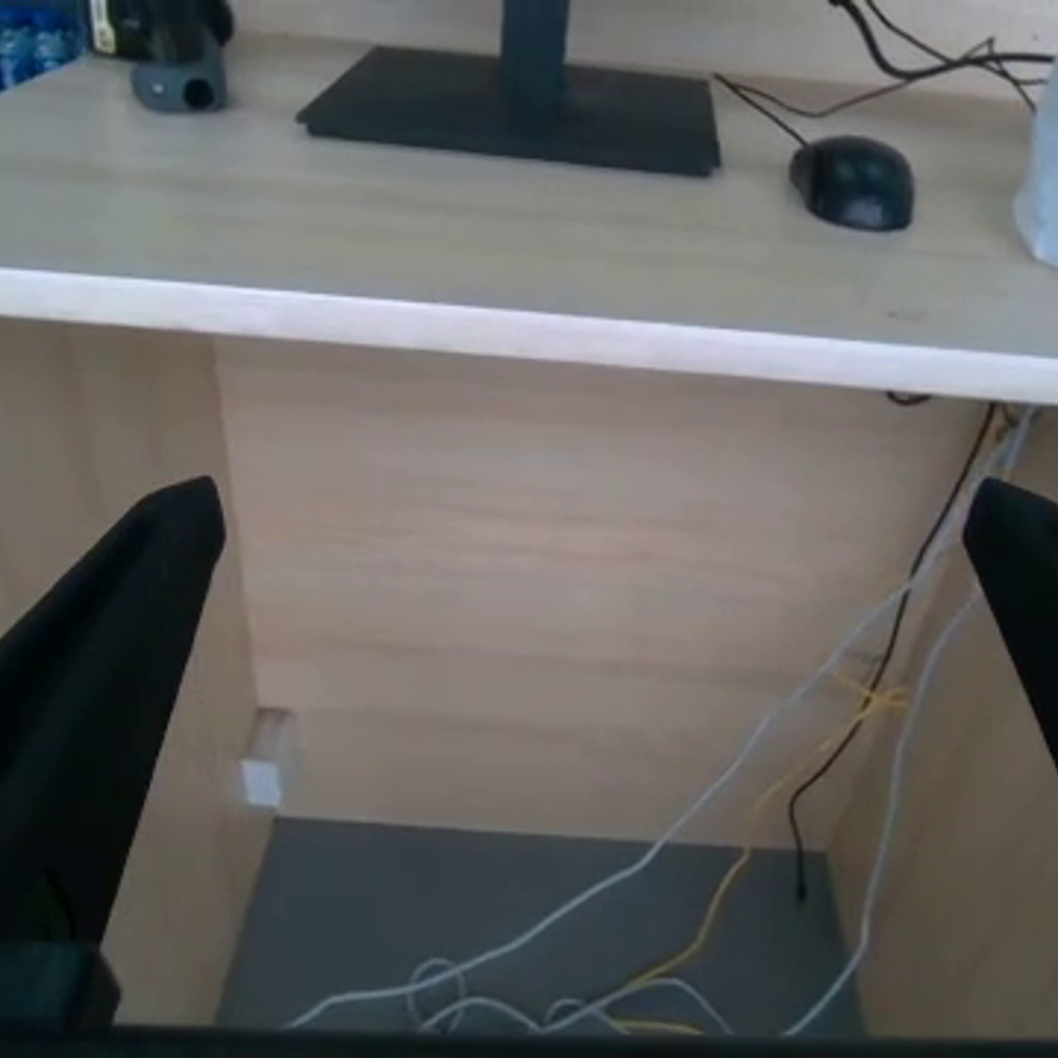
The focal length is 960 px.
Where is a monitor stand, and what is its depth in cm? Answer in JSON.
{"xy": [515, 104], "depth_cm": 53.6}
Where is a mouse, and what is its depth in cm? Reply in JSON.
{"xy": [847, 171], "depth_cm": 44.1}
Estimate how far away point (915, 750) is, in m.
0.971
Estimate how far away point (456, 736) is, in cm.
112.0
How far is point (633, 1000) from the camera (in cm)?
106.3
